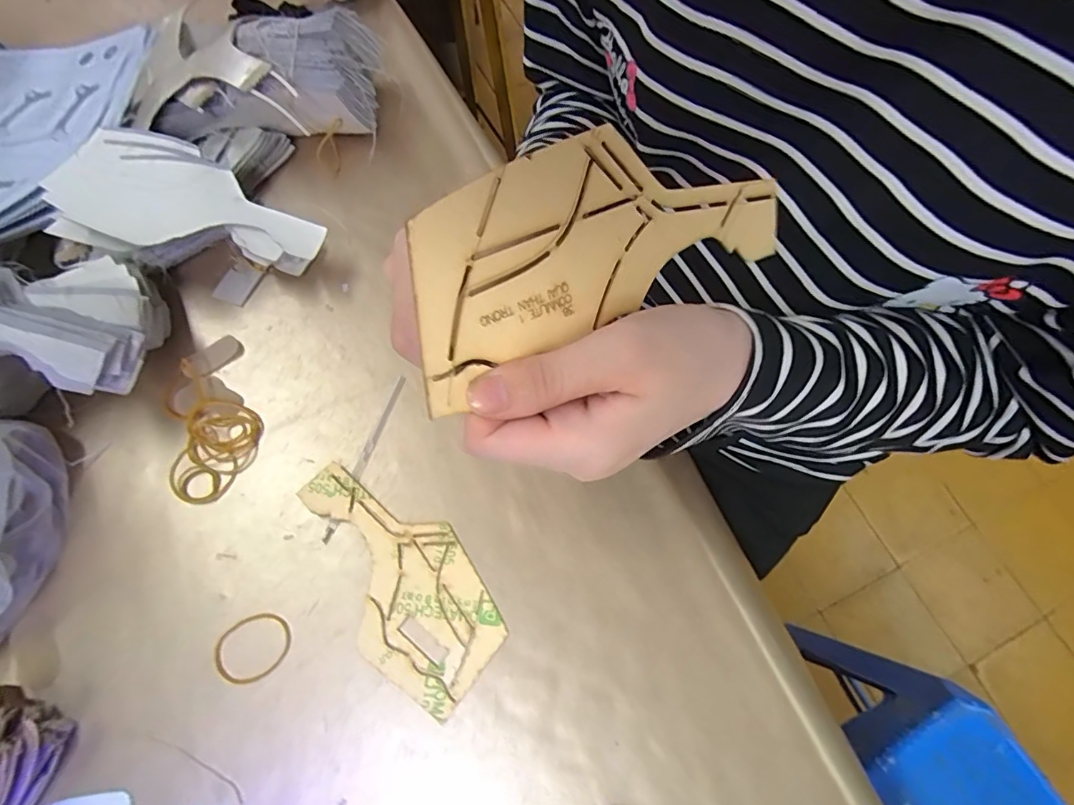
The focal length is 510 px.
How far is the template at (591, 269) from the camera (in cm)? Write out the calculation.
Edges: (420, 366), (775, 183)
Physical size ≈ 14.7 cm
Apparent size = √((775 − 420)² + (366 − 183)²) = 399 px
Depth = focal length × physical size / apparent size = 510 × 14.7 / 399 = 18.8 cm
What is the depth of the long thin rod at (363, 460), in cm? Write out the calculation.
Edges: (403, 376), (324, 543)
Physical size ≈ 13.1 cm
Apparent size = √((403 − 324)² + (543 − 376)²) = 185 px
Depth = focal length × physical size / apparent size = 510 × 13.1 / 185 = 36.1 cm
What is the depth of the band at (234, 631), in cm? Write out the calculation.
Edges: (213, 649), (290, 649)
Physical size ≈ 4.8 cm
Apparent size = 290 − 213 = 77 px
Depth = focal length × physical size / apparent size = 510 × 4.8 / 77 = 31.8 cm
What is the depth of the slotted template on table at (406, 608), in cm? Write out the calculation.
Edges: (326, 465), (460, 701)
Physical size ≈ 17.6 cm
Apparent size = √((460 − 326)² + (701 − 465)²) = 271 px
Depth = focal length × physical size / apparent size = 510 × 17.6 / 271 = 33.1 cm
